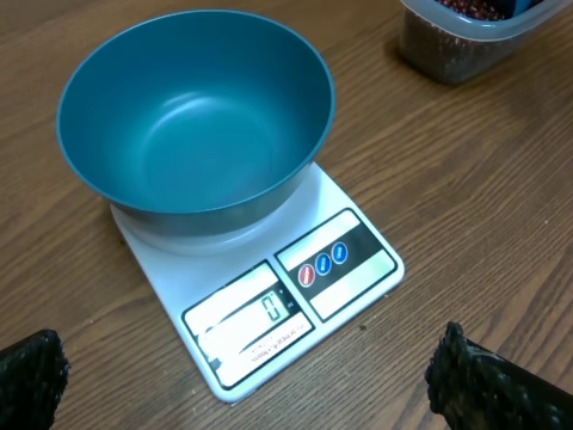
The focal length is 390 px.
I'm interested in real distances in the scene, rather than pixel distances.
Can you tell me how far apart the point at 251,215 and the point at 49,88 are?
30.3 centimetres

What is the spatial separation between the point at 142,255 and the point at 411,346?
0.190m

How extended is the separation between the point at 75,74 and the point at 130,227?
0.105 m

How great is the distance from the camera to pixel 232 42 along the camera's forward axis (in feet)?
0.925

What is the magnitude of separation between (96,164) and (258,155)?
0.375 ft

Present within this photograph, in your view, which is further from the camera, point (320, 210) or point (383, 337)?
point (320, 210)

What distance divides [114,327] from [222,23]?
0.745ft

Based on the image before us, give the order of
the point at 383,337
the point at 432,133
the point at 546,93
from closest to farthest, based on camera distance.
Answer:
the point at 383,337 < the point at 432,133 < the point at 546,93

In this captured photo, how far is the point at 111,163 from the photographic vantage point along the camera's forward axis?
26.0cm

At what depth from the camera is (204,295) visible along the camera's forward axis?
250 mm

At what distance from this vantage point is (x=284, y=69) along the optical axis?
276mm

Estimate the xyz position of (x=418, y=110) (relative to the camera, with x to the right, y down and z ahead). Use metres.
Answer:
(0.121, -0.097, 0.371)

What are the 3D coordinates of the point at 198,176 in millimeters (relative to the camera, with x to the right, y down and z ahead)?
(-65, -29, 283)

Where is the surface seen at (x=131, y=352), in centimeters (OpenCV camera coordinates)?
(-10.3, 9.2, 25.0)

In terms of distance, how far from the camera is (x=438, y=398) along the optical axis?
10.0 cm

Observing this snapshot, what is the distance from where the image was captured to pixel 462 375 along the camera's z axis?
0.089 meters

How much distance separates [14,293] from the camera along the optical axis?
26.7 centimetres

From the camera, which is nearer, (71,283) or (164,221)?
(164,221)

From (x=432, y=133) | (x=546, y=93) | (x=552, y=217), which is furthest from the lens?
(x=546, y=93)

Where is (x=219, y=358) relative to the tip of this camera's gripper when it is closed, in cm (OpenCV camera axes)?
(-3.3, 5.4, 14.0)

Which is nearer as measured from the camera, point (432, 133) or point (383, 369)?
point (383, 369)

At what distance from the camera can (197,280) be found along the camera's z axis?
255mm

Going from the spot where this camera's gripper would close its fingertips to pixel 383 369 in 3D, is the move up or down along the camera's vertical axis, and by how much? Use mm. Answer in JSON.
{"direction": "down", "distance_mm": 65}

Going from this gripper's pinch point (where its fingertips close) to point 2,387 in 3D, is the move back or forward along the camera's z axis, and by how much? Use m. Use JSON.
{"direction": "back", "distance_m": 0.025}

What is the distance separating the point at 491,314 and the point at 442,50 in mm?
230

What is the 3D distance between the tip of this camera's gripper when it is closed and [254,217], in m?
0.141

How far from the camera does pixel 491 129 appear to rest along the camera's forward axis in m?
0.360
